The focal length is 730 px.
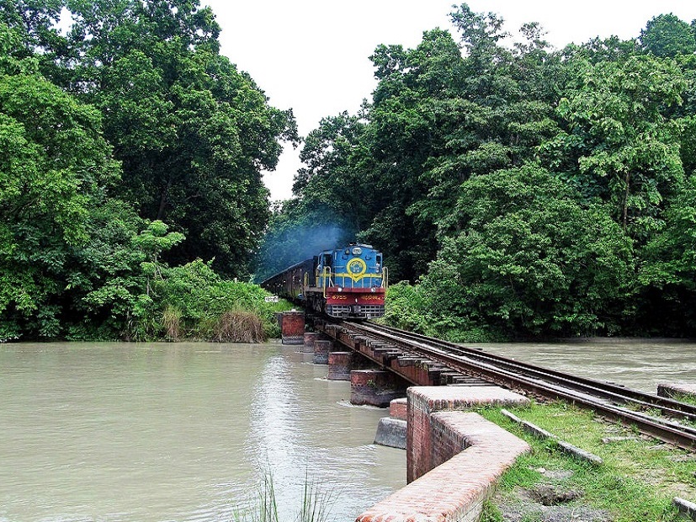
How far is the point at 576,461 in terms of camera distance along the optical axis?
5360 mm

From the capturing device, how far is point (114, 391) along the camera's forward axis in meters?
14.8

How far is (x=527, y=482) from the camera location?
4.79 meters

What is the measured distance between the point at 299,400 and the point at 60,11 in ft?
88.2

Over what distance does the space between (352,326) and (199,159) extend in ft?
55.3

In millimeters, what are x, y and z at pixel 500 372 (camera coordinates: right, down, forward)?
(2181, 1596, 10367)

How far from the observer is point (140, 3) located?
3510 centimetres

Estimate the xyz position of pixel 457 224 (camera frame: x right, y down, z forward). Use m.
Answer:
(4.77, -1.59, 31.59)

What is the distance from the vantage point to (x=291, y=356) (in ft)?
76.3

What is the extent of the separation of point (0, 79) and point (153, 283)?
8.73m

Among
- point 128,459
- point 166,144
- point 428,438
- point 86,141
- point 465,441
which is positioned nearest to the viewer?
point 465,441

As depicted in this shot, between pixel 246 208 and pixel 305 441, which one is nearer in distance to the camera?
pixel 305 441

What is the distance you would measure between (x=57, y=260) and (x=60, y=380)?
10.6 metres

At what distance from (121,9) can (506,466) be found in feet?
111

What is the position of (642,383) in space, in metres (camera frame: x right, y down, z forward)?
(6.07, 2.52, 14.84)

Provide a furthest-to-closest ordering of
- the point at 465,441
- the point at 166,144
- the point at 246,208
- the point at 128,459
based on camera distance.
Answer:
the point at 246,208 → the point at 166,144 → the point at 128,459 → the point at 465,441

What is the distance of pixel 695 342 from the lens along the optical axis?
27772 millimetres

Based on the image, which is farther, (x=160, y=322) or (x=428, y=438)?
(x=160, y=322)

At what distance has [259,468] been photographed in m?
8.61

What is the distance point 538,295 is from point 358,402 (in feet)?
47.7

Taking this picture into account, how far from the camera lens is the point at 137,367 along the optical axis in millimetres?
19067

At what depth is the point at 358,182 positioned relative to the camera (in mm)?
43000
